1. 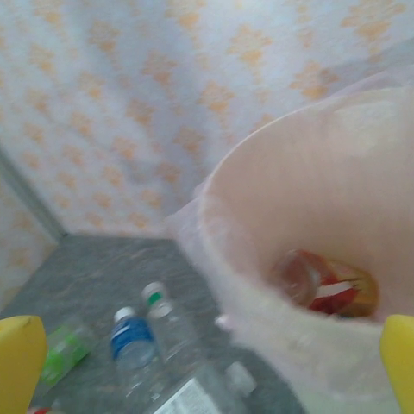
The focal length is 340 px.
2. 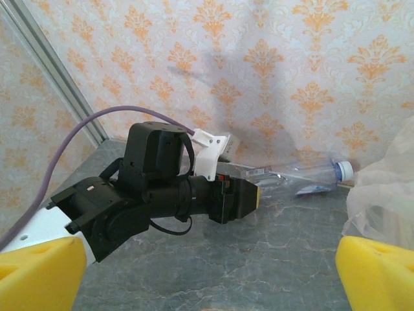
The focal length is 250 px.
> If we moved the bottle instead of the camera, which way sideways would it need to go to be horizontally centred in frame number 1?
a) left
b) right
b)
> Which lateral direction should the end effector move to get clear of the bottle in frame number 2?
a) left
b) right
a)
